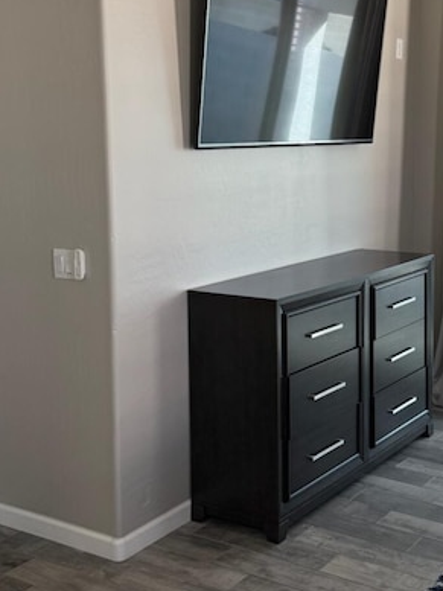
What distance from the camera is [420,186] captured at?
5.19 m

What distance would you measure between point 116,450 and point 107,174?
3.29 ft

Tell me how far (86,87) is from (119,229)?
20.1 inches

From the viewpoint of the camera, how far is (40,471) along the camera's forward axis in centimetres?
369

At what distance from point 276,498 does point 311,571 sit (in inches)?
12.3

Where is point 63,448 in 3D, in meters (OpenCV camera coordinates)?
(-0.59, 0.58, 3.60)

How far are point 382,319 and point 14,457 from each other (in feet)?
5.45

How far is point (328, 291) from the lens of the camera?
3.66 m

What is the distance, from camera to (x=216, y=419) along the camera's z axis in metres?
3.63

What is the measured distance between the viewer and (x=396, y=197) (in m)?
5.09

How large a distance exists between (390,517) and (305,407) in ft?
1.94

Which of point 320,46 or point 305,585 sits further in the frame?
point 320,46

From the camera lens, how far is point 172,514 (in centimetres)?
368

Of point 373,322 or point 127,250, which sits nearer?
point 127,250

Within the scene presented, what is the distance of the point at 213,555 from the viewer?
3470 millimetres

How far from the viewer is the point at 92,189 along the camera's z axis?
3306 mm

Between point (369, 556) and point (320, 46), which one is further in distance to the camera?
point (320, 46)

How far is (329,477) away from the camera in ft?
12.4

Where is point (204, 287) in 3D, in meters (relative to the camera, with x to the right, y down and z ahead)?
(-0.06, -0.04, 3.70)

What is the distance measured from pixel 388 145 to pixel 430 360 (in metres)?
1.21

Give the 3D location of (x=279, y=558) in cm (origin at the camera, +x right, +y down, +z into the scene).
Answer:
(22, 96, 341)
